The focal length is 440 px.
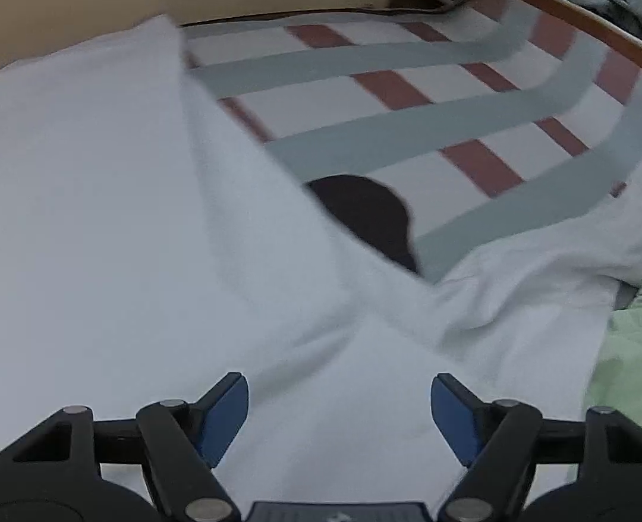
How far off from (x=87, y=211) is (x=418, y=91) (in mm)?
362

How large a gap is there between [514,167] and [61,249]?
40.5 centimetres

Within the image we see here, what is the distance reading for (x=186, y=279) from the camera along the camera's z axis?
0.796 feet

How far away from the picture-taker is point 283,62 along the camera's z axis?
43.0 cm

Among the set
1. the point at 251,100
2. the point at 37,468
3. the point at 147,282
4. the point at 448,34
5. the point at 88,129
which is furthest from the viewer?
the point at 448,34

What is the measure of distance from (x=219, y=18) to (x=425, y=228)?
1.197 feet

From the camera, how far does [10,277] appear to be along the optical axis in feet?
0.700

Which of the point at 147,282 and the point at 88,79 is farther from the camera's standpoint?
the point at 88,79

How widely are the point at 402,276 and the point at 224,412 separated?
7.18 inches

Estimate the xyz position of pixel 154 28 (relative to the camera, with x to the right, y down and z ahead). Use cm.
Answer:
(-17.6, -24.7, 39.7)

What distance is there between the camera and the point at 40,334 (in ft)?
0.656

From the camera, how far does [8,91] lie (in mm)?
301

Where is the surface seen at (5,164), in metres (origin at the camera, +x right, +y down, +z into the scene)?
(-0.233, -0.074, 0.259)

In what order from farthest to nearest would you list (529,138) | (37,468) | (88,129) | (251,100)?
1. (529,138)
2. (251,100)
3. (88,129)
4. (37,468)

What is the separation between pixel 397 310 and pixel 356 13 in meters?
0.500

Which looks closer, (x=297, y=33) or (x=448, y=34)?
(x=297, y=33)

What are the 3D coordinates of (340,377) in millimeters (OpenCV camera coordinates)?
(10, 61, 226)

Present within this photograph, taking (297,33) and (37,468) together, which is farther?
(297,33)

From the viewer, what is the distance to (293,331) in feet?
0.771

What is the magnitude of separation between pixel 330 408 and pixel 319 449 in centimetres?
2.2

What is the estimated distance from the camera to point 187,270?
0.805ft

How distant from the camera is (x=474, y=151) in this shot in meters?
0.410

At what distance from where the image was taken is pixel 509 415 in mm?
89
